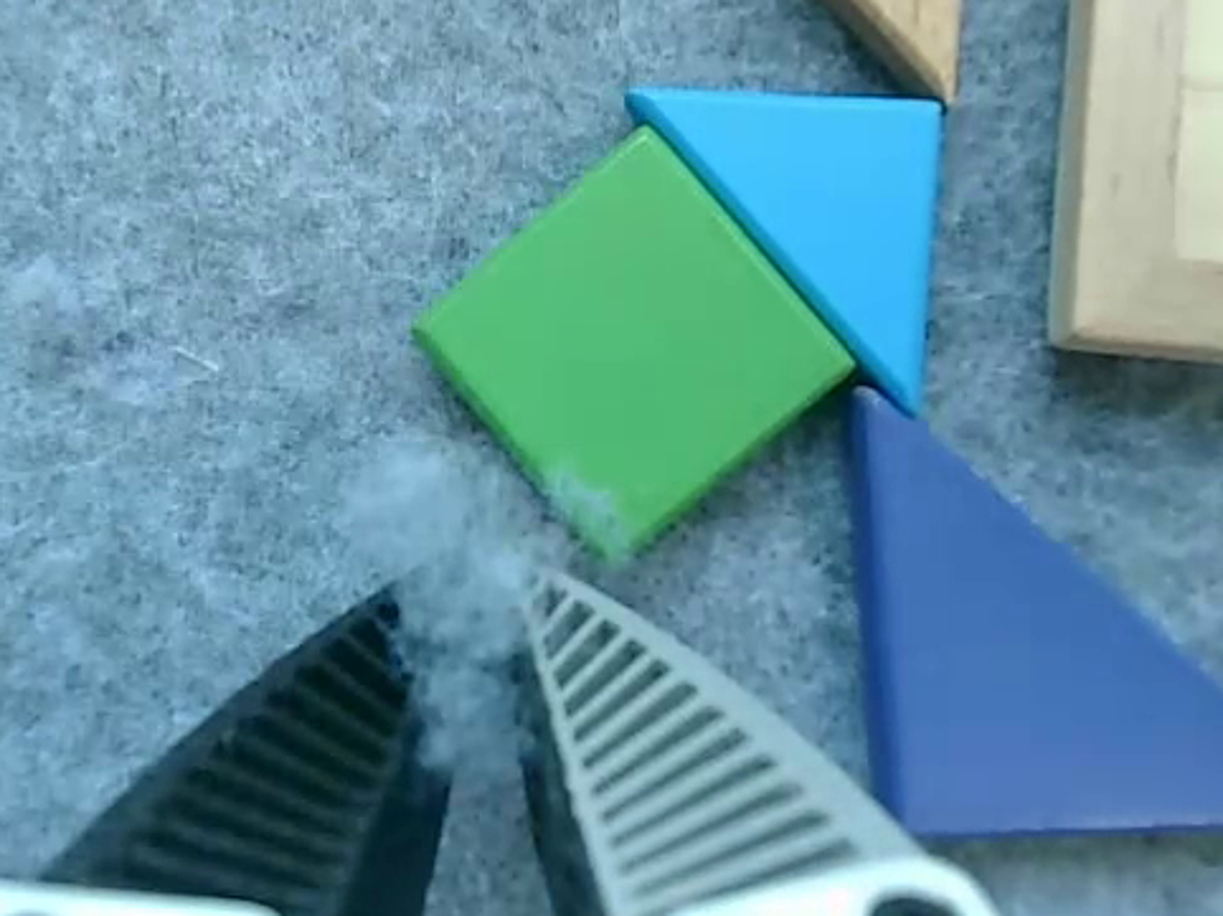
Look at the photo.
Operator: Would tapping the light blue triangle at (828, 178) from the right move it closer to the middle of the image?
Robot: yes
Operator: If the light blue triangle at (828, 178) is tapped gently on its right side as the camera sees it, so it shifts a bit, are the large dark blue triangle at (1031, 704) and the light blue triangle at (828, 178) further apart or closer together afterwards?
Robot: further apart
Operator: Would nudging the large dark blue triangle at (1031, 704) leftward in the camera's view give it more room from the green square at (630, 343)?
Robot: no
